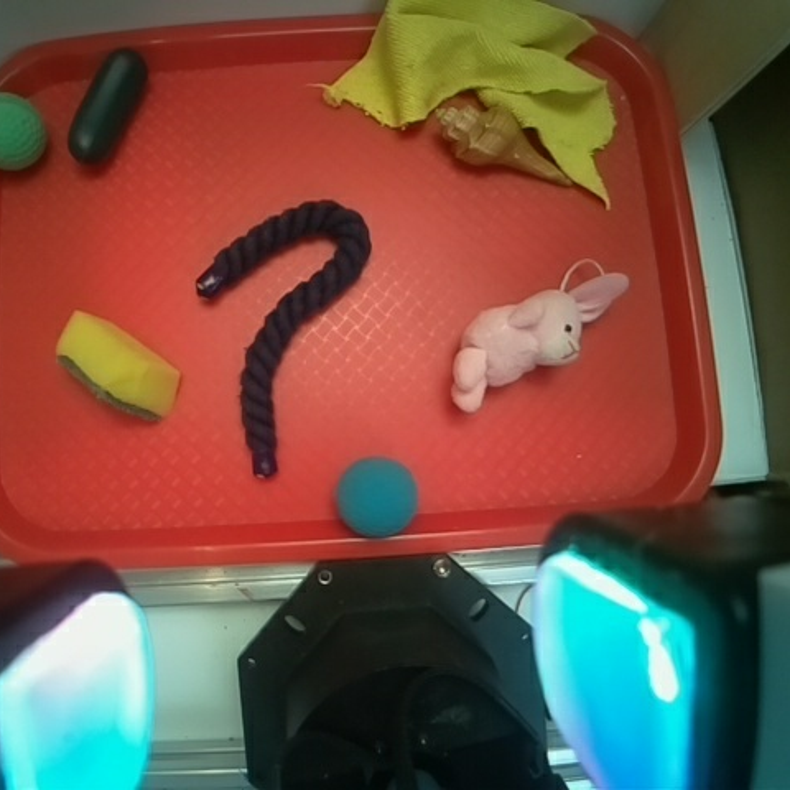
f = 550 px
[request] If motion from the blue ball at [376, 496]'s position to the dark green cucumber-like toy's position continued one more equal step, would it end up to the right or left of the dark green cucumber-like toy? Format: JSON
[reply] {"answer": "left"}
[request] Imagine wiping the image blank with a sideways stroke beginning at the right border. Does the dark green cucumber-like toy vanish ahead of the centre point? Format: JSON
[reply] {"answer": "no"}
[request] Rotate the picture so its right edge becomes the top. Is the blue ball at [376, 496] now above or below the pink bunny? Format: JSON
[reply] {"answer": "below"}
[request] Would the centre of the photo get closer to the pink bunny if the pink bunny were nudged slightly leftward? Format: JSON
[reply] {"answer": "yes"}
